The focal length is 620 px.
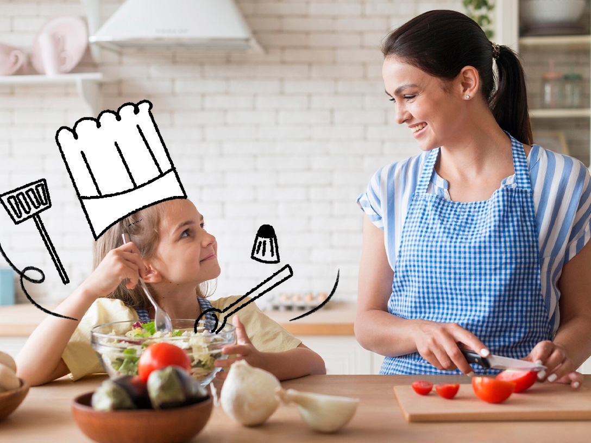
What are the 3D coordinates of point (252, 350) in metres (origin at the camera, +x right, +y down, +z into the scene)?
(-0.08, 0.25, 1.17)

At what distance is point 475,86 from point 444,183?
0.81 ft

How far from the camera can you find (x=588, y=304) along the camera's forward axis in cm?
144

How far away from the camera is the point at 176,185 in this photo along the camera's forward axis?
1378mm

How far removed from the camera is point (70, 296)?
1216 mm

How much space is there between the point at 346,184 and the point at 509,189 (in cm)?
171

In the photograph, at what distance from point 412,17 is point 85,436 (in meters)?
2.80

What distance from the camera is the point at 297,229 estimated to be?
3154 millimetres

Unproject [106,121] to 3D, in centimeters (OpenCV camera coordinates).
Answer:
(-38, -20, 125)

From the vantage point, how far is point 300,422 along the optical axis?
0.93 metres

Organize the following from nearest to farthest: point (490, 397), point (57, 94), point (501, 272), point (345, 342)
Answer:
point (490, 397)
point (501, 272)
point (345, 342)
point (57, 94)

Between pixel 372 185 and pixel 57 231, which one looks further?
pixel 57 231

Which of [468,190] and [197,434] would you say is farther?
[468,190]

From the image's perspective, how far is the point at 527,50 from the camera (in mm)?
2805

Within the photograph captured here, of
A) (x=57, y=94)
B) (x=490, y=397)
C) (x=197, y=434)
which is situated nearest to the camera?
(x=197, y=434)

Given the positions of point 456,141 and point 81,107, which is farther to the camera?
point 81,107

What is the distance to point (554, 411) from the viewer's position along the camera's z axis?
959 mm

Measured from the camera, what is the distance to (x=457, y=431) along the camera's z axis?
900 mm

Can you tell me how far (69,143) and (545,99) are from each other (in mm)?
2257

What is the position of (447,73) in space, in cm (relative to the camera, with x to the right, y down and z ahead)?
(36, -35, 147)

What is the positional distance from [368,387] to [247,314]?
469 mm

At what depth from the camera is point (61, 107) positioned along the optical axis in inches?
124

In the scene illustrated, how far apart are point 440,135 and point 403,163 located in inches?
7.6
